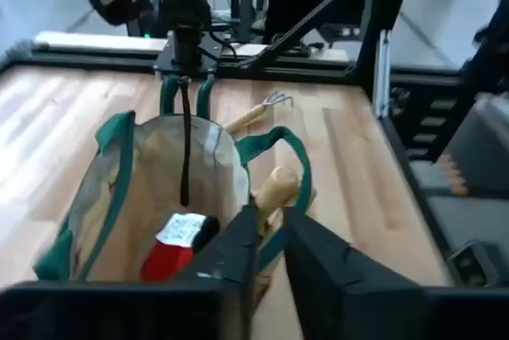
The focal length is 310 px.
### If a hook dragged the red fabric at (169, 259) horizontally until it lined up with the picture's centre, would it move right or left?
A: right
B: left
A

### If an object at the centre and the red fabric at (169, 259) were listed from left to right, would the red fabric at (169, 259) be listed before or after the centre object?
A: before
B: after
A

